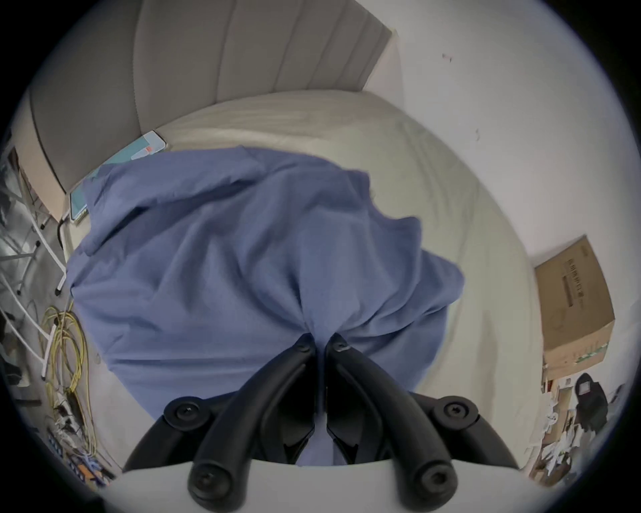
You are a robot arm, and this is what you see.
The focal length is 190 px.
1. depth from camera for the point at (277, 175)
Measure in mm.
Estimated at 171 mm.
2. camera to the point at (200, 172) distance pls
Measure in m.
0.143 m or so.
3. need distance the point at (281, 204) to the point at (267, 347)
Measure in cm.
Roughly 11.6 cm.
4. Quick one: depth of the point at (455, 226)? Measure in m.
Close to 0.311 m.
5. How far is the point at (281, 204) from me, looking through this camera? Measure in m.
Roughly 0.160 m.
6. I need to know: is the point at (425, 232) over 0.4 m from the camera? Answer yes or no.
no
